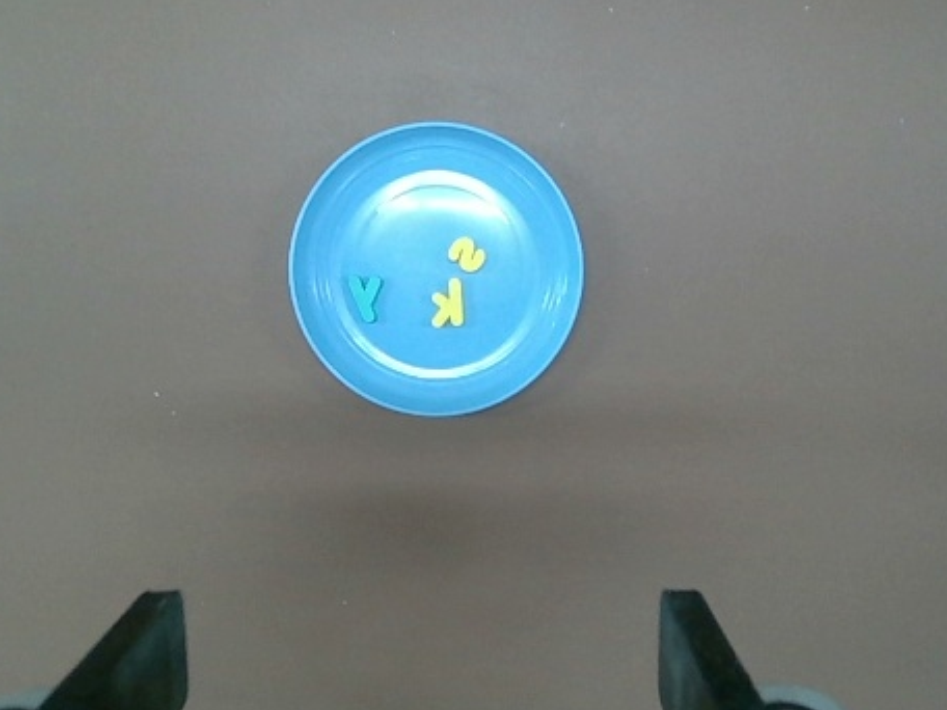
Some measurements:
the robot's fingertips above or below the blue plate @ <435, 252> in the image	below
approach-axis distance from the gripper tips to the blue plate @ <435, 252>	0.399 m
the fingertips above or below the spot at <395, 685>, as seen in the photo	above
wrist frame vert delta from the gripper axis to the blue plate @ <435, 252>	up: 0.063 m
